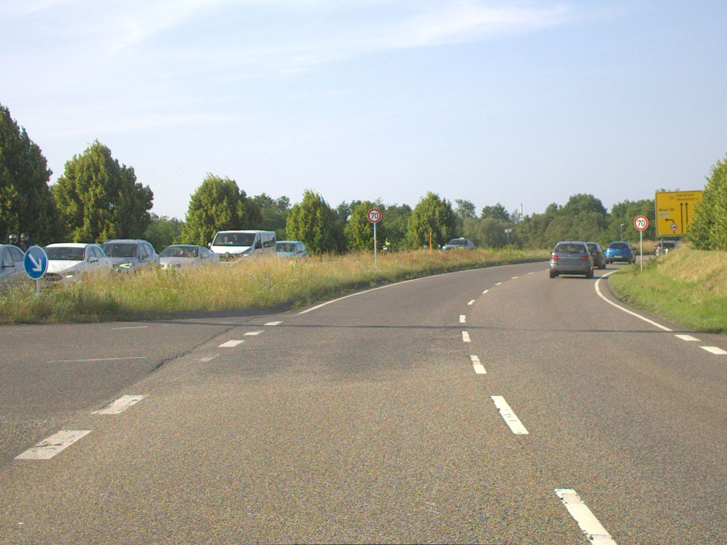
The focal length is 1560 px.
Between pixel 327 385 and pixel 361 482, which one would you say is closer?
pixel 361 482

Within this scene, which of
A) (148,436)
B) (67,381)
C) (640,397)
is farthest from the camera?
(67,381)

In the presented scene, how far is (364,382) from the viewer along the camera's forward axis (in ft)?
55.7

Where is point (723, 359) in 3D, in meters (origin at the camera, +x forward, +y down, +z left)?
(21.15, 1.18, -4.89)

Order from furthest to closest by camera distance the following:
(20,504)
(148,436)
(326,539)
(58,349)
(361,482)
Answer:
1. (58,349)
2. (148,436)
3. (361,482)
4. (20,504)
5. (326,539)

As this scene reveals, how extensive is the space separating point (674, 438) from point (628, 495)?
123 inches

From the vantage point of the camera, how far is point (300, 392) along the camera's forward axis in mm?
15826

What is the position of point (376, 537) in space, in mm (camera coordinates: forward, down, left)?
(8070, 1365, -70)

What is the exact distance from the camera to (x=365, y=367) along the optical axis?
1922 centimetres

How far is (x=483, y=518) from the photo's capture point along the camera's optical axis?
8.74 meters

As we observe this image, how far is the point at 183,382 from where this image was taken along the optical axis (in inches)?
663

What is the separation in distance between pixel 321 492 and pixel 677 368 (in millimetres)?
10864

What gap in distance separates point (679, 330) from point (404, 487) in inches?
756

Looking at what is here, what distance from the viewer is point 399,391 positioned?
53.0 ft

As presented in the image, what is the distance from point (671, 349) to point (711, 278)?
20124mm

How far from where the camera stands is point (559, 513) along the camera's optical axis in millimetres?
8854

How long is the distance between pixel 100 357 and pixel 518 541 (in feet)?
42.1

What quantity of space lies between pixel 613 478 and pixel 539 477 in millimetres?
497

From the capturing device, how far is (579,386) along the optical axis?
55.9 ft

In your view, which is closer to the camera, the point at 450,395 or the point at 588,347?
the point at 450,395

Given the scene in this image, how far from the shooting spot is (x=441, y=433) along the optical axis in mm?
12514

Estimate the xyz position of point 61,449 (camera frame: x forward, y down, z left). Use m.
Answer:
(11.32, 1.28, 2.19)

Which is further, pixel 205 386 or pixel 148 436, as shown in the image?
pixel 205 386
